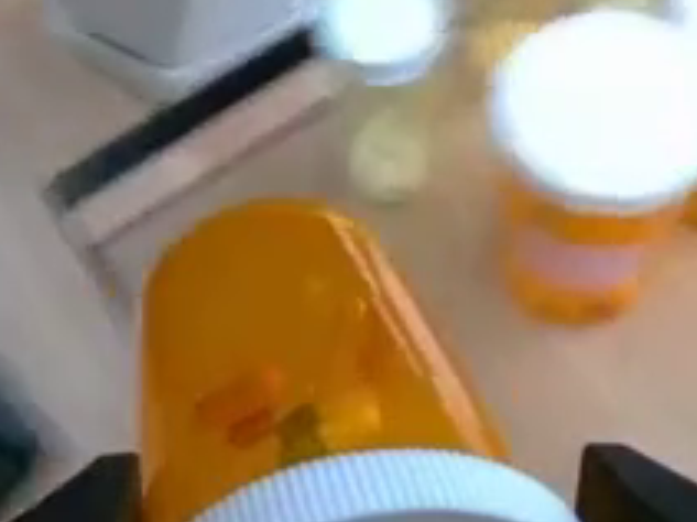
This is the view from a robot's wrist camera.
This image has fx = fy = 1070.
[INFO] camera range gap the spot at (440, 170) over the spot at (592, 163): 8 centimeters.
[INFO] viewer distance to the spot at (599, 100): 22 centimeters.
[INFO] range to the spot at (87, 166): 26 centimeters.
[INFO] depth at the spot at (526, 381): 26 centimeters.
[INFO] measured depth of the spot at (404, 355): 11 centimeters.
